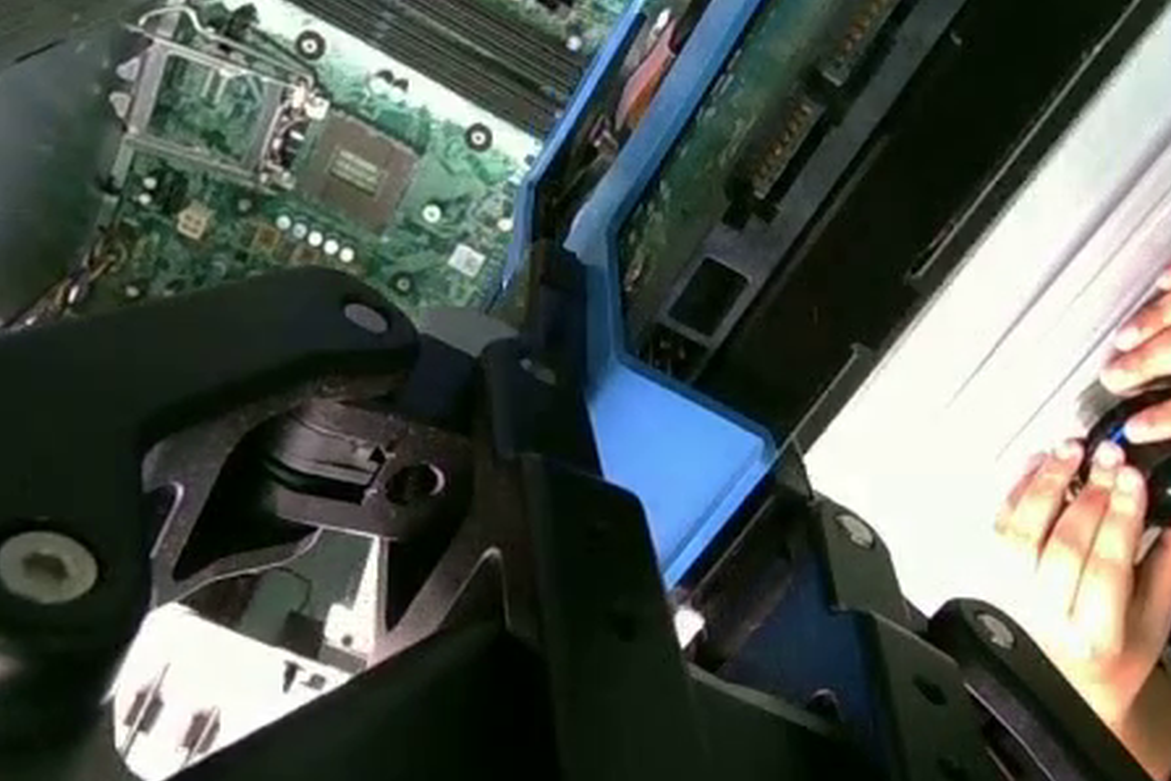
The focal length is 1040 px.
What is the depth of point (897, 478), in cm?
52.4
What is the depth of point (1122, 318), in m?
0.476
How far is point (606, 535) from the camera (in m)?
0.092
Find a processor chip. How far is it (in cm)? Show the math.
Pixel: (357, 176)
Edge pixels: (313, 149), (401, 196)
Size in the image = √((401 − 313)² + (196 − 149)²) = 100 px
Actual size ≈ 4.0 cm
Distance from the camera = focal length × actual size ÷ size in the image = 1040 × 4.0 ÷ 100 = 41.6 cm
